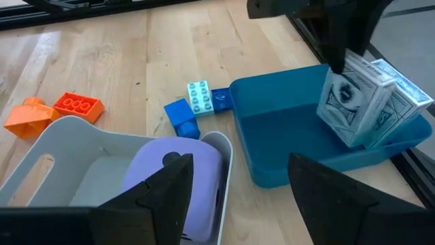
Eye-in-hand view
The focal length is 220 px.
Prompt: Relative move from jaws to the purple die at [207, 174]?
Response: 20 millimetres to the left, then 47 millimetres down, then 60 millimetres forward

Prompt: How far away from the viewer does the grey tray at [82, 160] sit?
Response: 268 millimetres

Prompt: Where does the grey tray at [82, 160] sit, left or right, with respect to the gripper?
Response: Left

